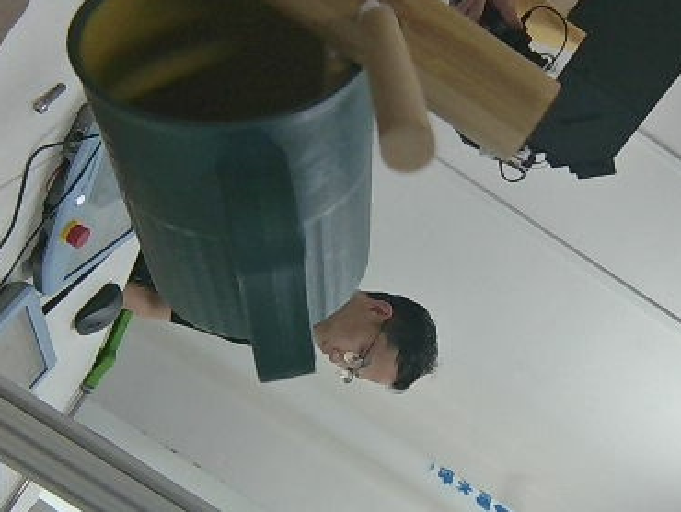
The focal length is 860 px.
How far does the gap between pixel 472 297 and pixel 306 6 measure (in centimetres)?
262.0

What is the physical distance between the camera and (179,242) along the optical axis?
0.253 metres

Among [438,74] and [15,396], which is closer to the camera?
[438,74]

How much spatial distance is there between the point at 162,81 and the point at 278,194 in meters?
0.078

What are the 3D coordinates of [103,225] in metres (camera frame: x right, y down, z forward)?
(-0.311, -0.039, 1.187)

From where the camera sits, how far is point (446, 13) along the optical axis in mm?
206

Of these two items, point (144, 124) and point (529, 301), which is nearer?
point (144, 124)

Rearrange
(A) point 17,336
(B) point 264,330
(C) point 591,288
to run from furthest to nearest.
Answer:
(C) point 591,288
(A) point 17,336
(B) point 264,330

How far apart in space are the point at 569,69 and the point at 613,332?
1.799m

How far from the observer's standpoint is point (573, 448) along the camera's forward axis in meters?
2.917

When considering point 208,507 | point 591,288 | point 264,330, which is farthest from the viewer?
point 591,288

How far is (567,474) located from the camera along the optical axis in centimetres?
297.2

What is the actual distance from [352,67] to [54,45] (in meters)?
0.709

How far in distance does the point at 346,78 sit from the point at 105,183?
3.065 ft

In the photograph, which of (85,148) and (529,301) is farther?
(529,301)

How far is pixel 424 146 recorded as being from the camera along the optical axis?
0.160m

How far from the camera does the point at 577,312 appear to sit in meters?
2.683

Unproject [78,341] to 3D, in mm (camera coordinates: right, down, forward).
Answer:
(-451, 150, 1540)

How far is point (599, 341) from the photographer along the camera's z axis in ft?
8.868

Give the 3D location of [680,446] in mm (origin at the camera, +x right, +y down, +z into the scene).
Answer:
(1148, 644, 2768)

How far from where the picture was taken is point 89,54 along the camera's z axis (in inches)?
9.80

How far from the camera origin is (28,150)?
943 mm

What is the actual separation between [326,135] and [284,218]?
26 mm
